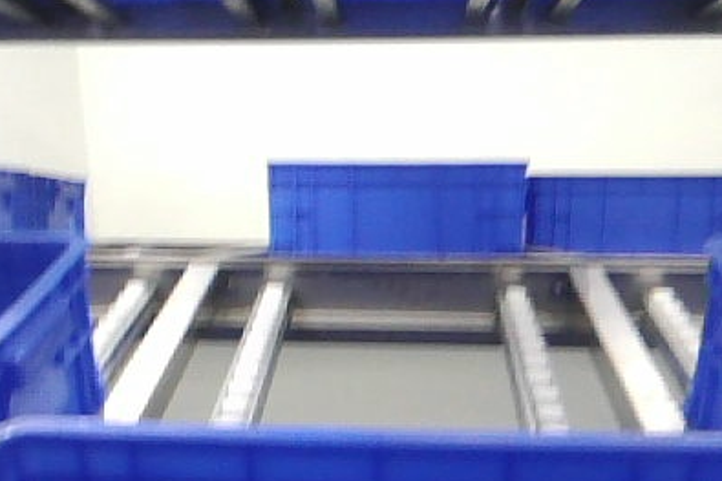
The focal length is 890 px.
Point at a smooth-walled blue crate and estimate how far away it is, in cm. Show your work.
Position in the image: (403, 211)
Opposite edges: (271, 211), (521, 211)
Size in pixels = 521 - 271 = 250 px
Real size ≈ 38.9 cm
Depth = focal length × real size / size in pixels = 890 × 38.9 / 250 = 138.5 cm
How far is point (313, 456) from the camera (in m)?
0.471
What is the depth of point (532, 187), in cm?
159.5
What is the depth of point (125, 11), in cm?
186.8
